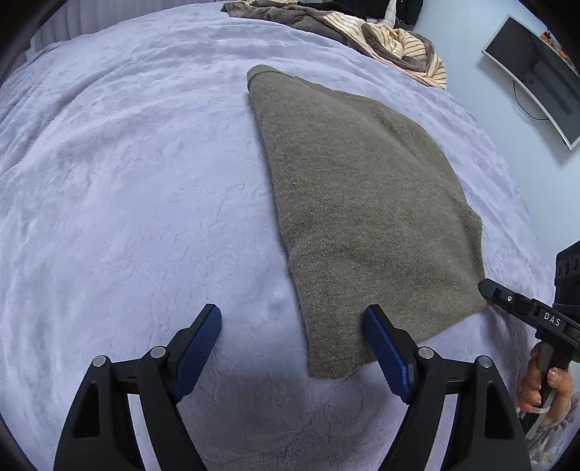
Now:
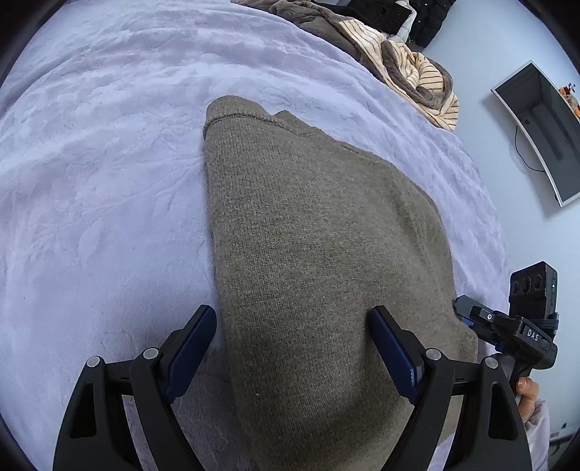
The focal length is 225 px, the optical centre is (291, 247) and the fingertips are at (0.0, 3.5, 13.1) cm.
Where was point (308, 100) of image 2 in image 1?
[307, 72]
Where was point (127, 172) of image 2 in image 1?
[193, 117]
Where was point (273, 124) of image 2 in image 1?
[291, 79]
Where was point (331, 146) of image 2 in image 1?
[330, 93]
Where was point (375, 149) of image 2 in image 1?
[362, 94]
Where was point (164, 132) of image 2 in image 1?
[214, 97]
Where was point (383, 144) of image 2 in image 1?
[369, 93]
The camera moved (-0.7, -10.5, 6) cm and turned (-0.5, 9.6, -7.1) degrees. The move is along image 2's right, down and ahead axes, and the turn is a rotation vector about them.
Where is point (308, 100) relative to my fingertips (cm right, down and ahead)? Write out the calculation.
Match in image 1: (307, 72)
Lens distortion: too large to triangulate
Depth by eye ≈ 19.8 cm
Right of the camera ≈ 1.8 cm
Down from the camera ≈ -15.5 cm
Offset = (right, down, depth) - fingertips = (1.8, -15.5, 19.8) - (0.0, 3.5, 13.1) = (1.8, -19.0, 6.7) cm
If I closed now, would that point be between the fingertips? no
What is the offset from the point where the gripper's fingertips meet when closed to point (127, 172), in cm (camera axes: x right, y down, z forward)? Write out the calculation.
Match in image 1: (193, 117)
Lens distortion: too large to triangulate
Depth by eye ≈ 11.4 cm
Right of the camera ≈ -10.9 cm
Down from the camera ≈ -5.0 cm
Offset = (right, down, depth) - fingertips = (-10.9, -5.0, 11.4) - (0.0, 3.5, 13.1) = (-10.9, -8.5, -1.7) cm
If I closed now, would that point be between the fingertips? no
